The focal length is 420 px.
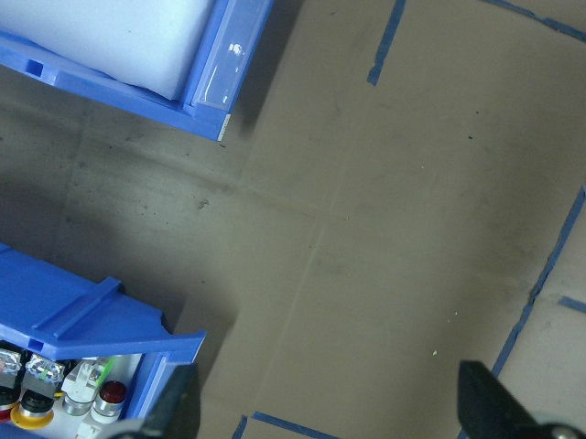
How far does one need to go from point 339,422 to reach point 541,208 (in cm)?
31.5

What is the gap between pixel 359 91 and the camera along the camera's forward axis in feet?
1.330

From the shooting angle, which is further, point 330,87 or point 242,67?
point 330,87

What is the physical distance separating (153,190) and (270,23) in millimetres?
198

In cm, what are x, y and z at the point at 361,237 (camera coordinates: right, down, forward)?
(6.6, 1.9, 43.3)

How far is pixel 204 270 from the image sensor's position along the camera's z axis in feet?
1.449

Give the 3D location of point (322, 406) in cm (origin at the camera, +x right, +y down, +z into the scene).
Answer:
(2.9, 20.9, 47.1)

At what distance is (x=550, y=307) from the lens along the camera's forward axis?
446 mm

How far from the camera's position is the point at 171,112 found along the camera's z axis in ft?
1.088

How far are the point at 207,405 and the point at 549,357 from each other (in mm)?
379

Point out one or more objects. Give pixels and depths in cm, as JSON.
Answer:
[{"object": "button box", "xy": [92, 312], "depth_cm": 38.2}]

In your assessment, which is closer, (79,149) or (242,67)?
(242,67)

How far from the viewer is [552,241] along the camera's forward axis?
0.432 m

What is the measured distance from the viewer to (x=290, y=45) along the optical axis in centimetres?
39.8

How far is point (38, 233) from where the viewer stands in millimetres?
436

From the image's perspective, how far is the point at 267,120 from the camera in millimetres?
411

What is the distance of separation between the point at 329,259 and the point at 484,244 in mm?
160

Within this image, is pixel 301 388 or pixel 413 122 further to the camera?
pixel 301 388
